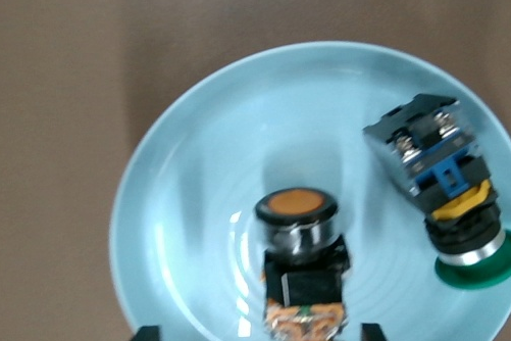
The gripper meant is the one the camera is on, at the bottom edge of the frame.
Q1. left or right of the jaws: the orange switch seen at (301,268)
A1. right

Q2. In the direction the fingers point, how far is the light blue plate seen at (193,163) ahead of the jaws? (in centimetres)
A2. 1.5 centimetres

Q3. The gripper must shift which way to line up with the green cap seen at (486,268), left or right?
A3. right

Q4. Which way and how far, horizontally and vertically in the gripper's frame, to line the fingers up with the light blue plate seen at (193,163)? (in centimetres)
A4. left by 3.1 centimetres, up by 7.2 centimetres

